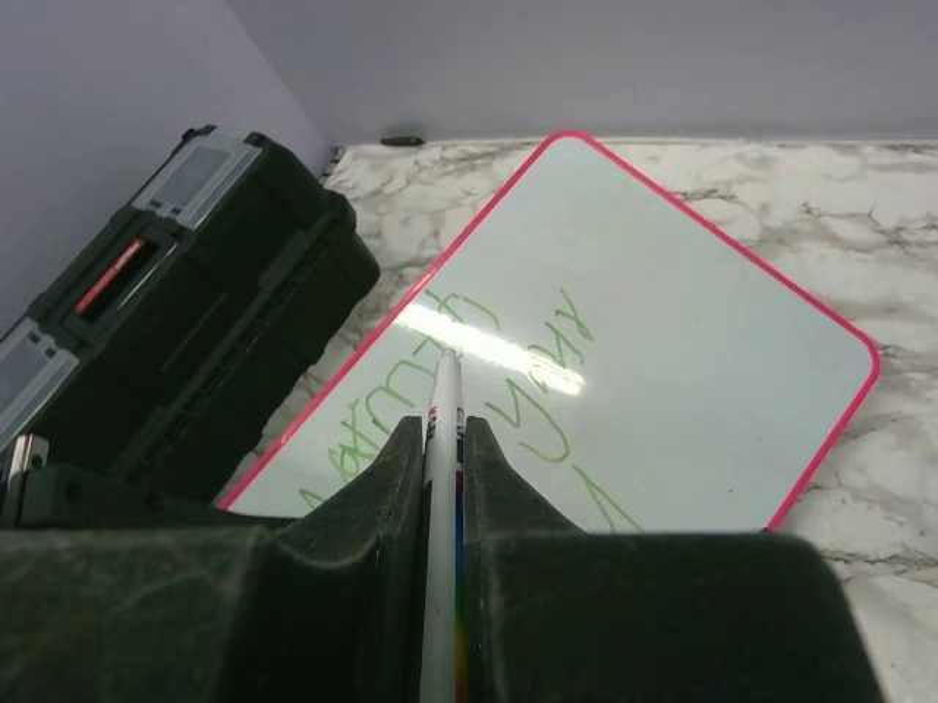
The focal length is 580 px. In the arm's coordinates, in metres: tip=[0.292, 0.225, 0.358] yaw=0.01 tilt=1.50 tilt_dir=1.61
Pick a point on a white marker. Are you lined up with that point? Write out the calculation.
White marker: pixel (437, 658)
Where the gripper would land, going straight down: (449, 430)
Offset right in the picture ≈ 0.014 m, after correcting for the viewing angle (in raw pixels, the point is left of the landing spot)
Offset up in the picture ≈ -0.058 m
Picture right, in the arm's axes = (cos(yaw), sin(yaw)) = (cos(0.01), sin(0.01)) = (1.000, 0.010)
Picture up, in the arm's axes = (-sin(yaw), cos(yaw)) = (-0.010, 1.000)
Move = offset right × picture right + offset up × picture up = 0.014 × (1.000, 0.010) + (-0.058) × (-0.010, 1.000) = (0.015, -0.058) m
New position = tip + move = (0.292, 0.225) + (0.015, -0.058) = (0.307, 0.167) m
Distance to move = √(0.015² + (-0.058)²) = 0.060 m
Lined up (within 0.02 m)? 0.060 ≥ 0.02, so no
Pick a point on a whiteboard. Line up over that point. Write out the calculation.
Whiteboard: pixel (663, 384)
Where the gripper would land, going straight down: (449, 430)
Offset right in the picture ≈ 0.053 m
Offset up in the picture ≈ 0.148 m
Picture right, in the arm's axes = (cos(yaw), sin(yaw)) = (cos(0.01), sin(0.01)) = (1.000, 0.010)
Picture up, in the arm's axes = (-sin(yaw), cos(yaw)) = (-0.010, 1.000)
Move = offset right × picture right + offset up × picture up = 0.053 × (1.000, 0.010) + 0.148 × (-0.010, 1.000) = (0.052, 0.149) m
New position = tip + move = (0.292, 0.225) + (0.052, 0.149) = (0.344, 0.374) m
Distance to move = √(0.052² + 0.149²) = 0.158 m
Lined up before moving (within 0.02 m)? 0.158 ≥ 0.02, so no
